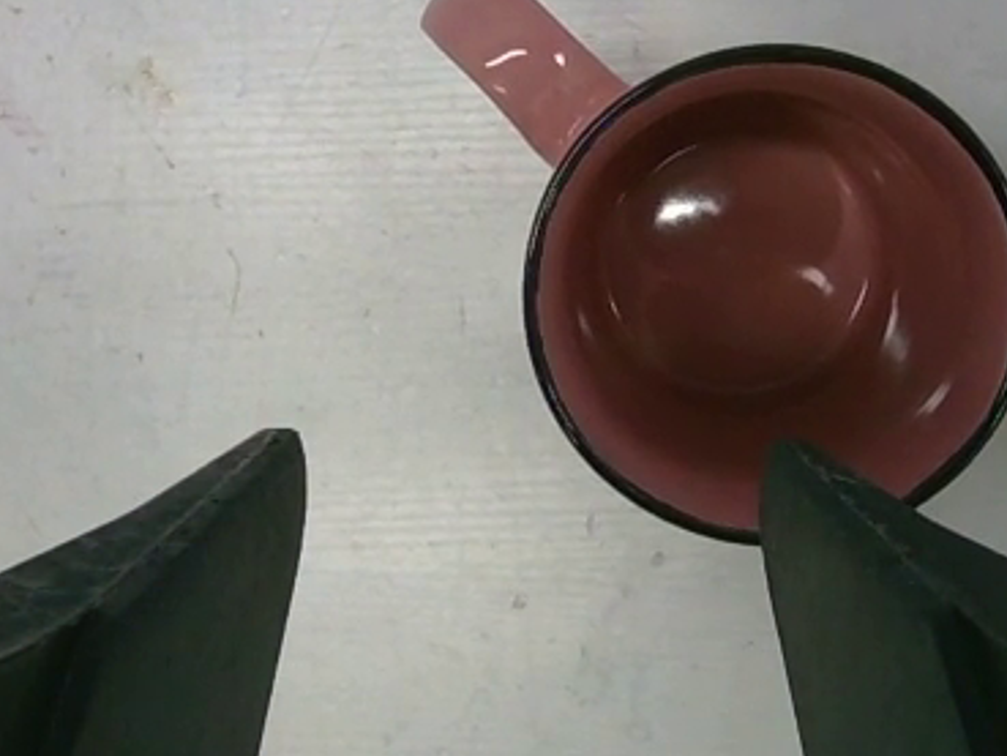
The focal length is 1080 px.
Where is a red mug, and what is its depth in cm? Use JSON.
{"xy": [779, 249], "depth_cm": 28.9}
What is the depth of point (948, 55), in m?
0.285
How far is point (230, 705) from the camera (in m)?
0.116
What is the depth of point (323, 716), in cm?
32.7
